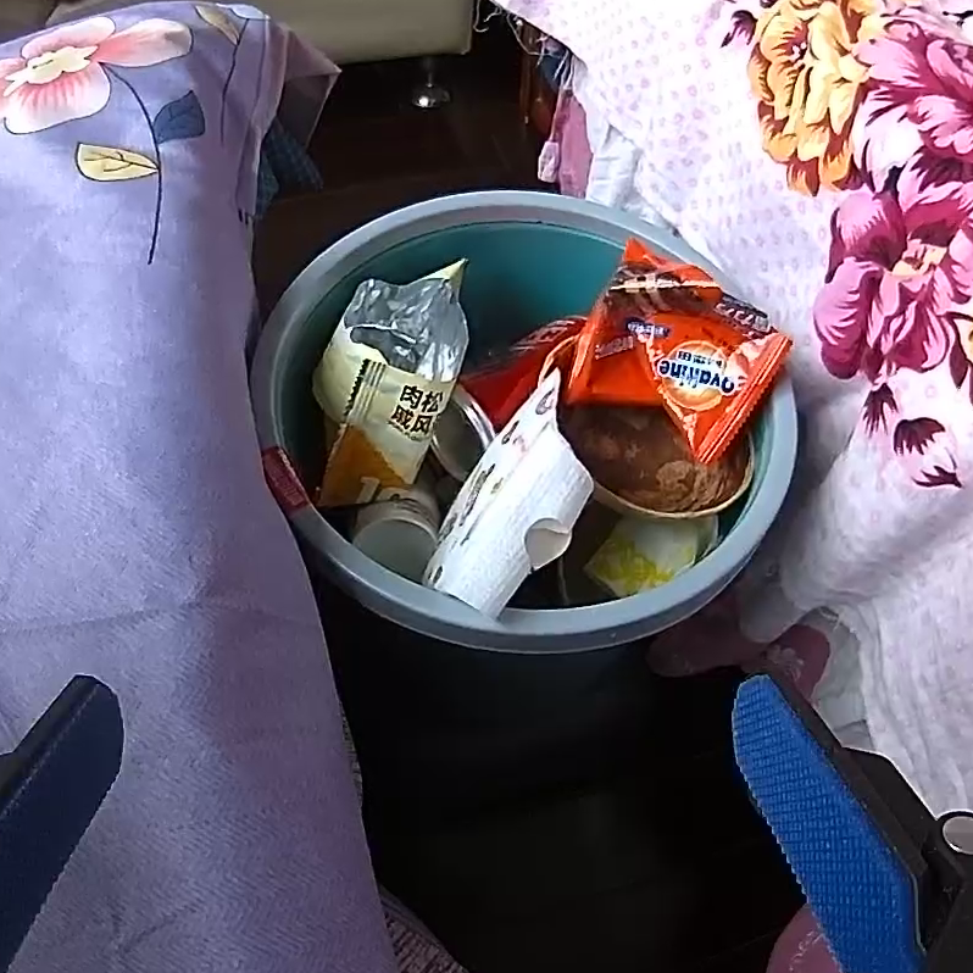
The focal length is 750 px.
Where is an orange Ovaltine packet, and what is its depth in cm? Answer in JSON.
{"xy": [679, 368], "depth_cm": 31.3}
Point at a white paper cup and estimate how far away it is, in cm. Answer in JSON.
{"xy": [515, 502], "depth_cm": 24.8}
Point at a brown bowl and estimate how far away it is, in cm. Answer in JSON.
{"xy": [655, 460], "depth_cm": 33.7}
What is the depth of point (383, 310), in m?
0.332
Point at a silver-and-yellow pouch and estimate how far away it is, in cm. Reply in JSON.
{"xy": [387, 381], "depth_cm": 30.8}
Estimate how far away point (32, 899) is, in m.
0.072
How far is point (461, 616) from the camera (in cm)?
25.1
